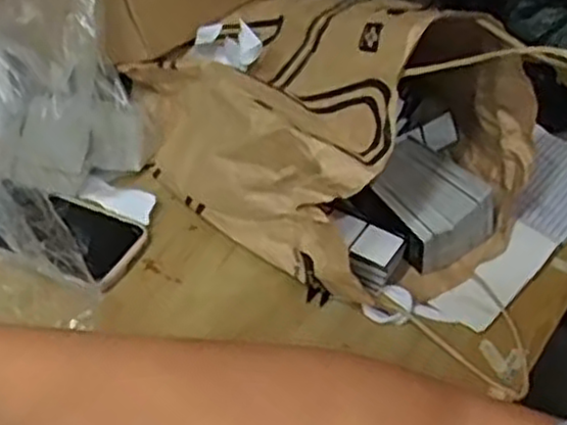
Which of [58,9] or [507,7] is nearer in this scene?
[58,9]

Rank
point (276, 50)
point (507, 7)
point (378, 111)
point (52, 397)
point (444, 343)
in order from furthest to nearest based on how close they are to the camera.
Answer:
1. point (507, 7)
2. point (276, 50)
3. point (444, 343)
4. point (378, 111)
5. point (52, 397)

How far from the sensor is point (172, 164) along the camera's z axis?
2.211 feet

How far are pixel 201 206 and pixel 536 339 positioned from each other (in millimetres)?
290

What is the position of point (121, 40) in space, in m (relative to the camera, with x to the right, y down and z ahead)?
(-0.142, -0.151, 0.682)

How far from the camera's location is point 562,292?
61.4 cm

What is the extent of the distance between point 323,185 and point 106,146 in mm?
235

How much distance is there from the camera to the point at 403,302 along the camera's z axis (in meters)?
0.586

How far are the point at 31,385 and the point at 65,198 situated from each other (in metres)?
0.432

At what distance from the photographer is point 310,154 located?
0.520 meters

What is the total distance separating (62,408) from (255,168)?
35.2cm

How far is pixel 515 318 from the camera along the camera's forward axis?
0.594 meters

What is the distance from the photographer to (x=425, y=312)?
0.589 m

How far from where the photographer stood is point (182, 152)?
66.3 centimetres

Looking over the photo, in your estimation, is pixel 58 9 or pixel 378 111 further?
pixel 58 9

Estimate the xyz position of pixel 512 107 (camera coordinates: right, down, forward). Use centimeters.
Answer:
(18.4, -8.4, 60.9)

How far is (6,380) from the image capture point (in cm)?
23.6

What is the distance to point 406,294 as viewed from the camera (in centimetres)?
58.6

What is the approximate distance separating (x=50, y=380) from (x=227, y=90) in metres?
0.377

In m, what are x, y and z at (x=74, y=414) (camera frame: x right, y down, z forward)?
(-0.066, 0.064, 0.246)

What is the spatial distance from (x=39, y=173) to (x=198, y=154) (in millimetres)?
134

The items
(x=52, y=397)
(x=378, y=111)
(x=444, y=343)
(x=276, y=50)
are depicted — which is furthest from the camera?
(x=276, y=50)
